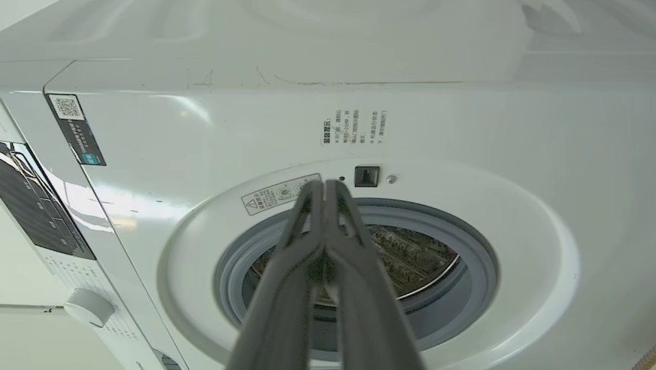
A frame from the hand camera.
- how much behind the point at (314, 79) is the point at (22, 44)
No need to be exact.
- By about 6 centimetres.
- In terms of depth, which comes first from the camera: the point at (182, 82) or the point at (74, 161)?
- The point at (182, 82) is the nearer one.
- Okay, the point at (22, 59) versus the point at (148, 87): which one's closer to the camera?
- Should be the point at (148, 87).
